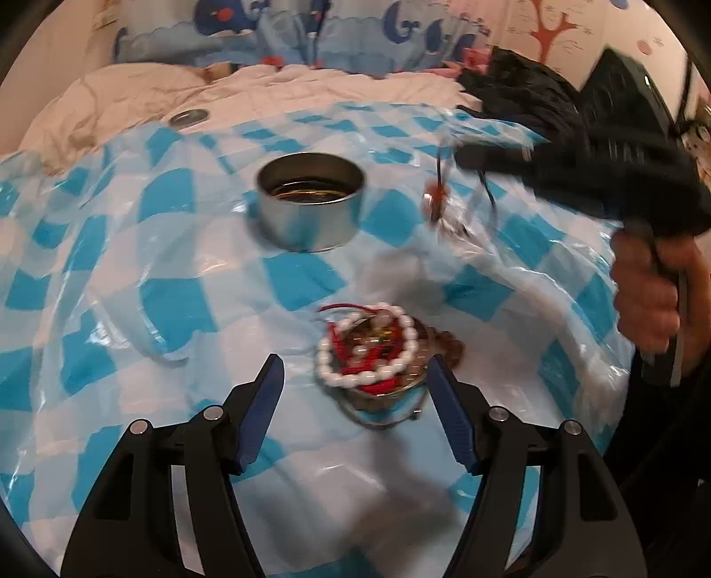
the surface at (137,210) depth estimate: 17.6 centimetres
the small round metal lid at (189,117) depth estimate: 46.3 centimetres
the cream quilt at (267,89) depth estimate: 59.5 centimetres
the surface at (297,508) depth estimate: 9.6 centimetres
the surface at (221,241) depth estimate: 21.4 centimetres
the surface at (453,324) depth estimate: 19.7 centimetres
